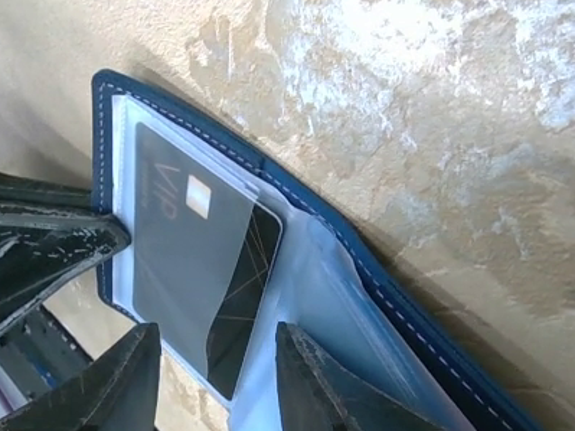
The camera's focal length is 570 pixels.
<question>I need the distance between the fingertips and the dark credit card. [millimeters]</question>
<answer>approx. 39 mm</answer>
